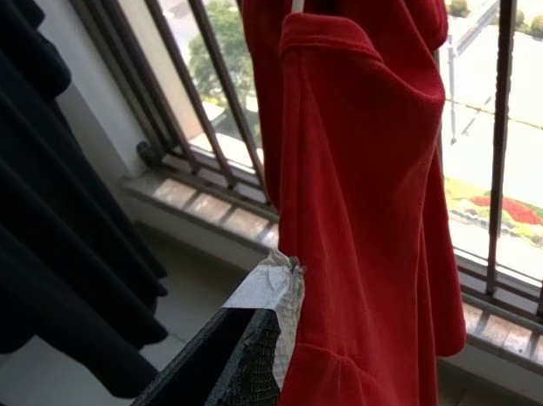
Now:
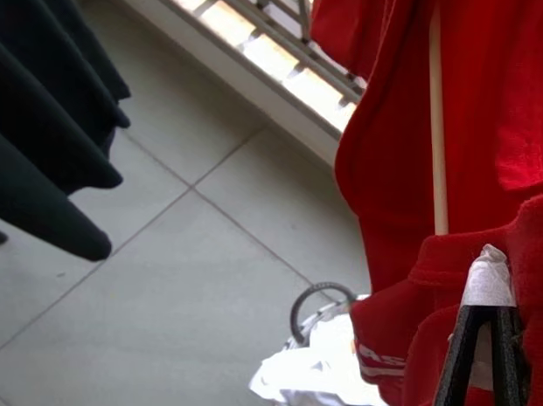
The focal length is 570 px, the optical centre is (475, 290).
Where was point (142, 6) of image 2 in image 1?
[180, 232]
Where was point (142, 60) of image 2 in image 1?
[185, 274]
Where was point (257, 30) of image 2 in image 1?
[271, 223]
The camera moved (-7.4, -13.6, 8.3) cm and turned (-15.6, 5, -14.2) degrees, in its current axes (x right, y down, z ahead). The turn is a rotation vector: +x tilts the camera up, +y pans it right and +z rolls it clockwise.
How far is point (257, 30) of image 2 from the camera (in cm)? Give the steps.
Match in image 1: (271, 223)
Lens distortion: small
With the camera's turn undone = (271, 223) rotated by (15.6, -5, 14.2) degrees = (239, -11)
Shift in y = -11 - 30 = -41 px
Pixels from centre = -11 - 290 = -301 px
Depth = (focal length * move down - pixels from centre * move ahead) / shift = (570 * (-13.6) - (-301) * 8.3) / (-41) = (-7752 - (-2498.3)) / (-41) = -5253.7 / (-41) = 128.1 cm
